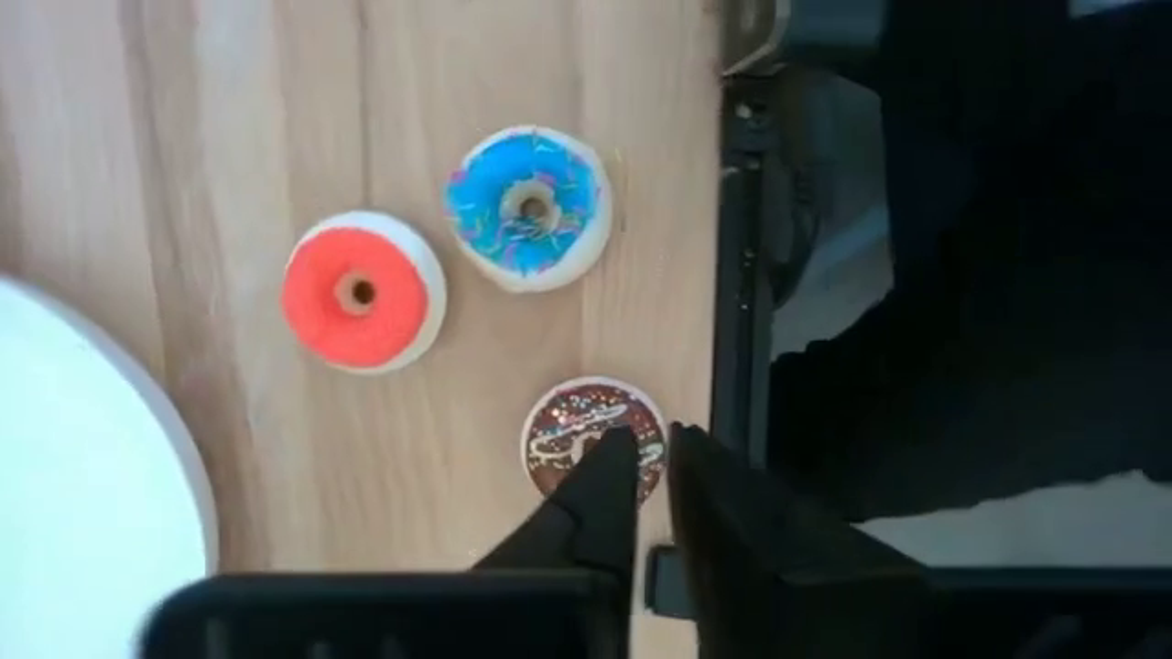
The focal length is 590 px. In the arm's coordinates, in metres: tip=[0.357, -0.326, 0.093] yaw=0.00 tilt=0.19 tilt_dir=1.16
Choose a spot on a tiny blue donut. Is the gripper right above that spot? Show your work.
Tiny blue donut: at (528, 207)
Where the gripper would land: (600, 344)
Error right in the image ≈ -0.023 m
Error up in the image ≈ 0.045 m
Image right, in the arm's axes = (cos(yaw), sin(yaw)) = (cos(0.00), sin(0.00)) = (1.000, 0.000)
Image up, in the arm's axes = (-sin(yaw), cos(yaw)) = (0.000, 1.000)
Move = error right * image right + error up * image up = -0.023 * (1.000, 0.000) + 0.045 * (0.000, 1.000) = (-0.023, 0.045) m
Target = tip + move = (0.357, -0.326) + (-0.023, 0.045) = (0.334, -0.281) m
Distance to move = sqrt((-0.023)^2 + 0.045^2) = 0.051 m
Lined up (within 0.02 m)? 0.051 >= 0.02, so no
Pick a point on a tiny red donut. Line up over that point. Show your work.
Tiny red donut: at (359, 291)
Where the gripper would land: (600, 344)
Error right in the image ≈ -0.073 m
Error up in the image ≈ 0.020 m
Image right, in the arm's axes = (cos(yaw), sin(yaw)) = (cos(0.00), sin(0.00)) = (1.000, 0.000)
Image up, in the arm's axes = (-sin(yaw), cos(yaw)) = (0.000, 1.000)
Move = error right * image right + error up * image up = -0.073 * (1.000, 0.000) + 0.020 * (0.000, 1.000) = (-0.073, 0.020) m
Target = tip + move = (0.357, -0.326) + (-0.073, 0.020) = (0.284, -0.306) m
Distance to move = sqrt((-0.073)^2 + 0.020^2) = 0.076 m
Lined up before the move (within 0.02 m)? 0.076 >= 0.02, so no
